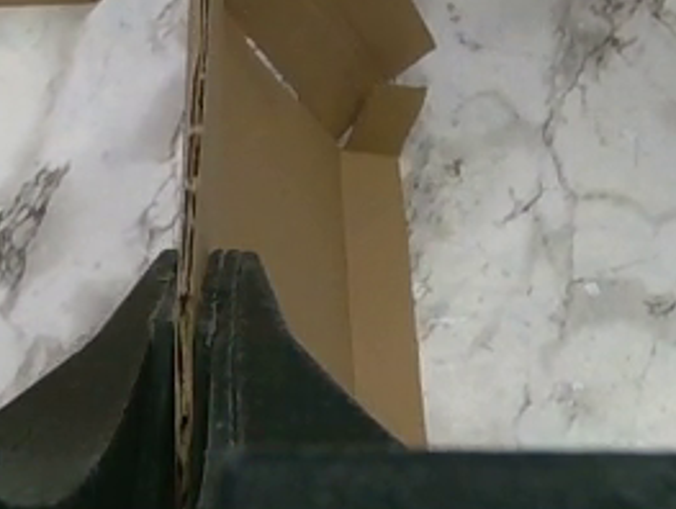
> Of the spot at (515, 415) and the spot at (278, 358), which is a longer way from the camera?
the spot at (515, 415)
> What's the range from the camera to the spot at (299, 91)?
16.0 inches
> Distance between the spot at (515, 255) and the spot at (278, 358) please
13.8 inches
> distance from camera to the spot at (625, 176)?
18.3 inches
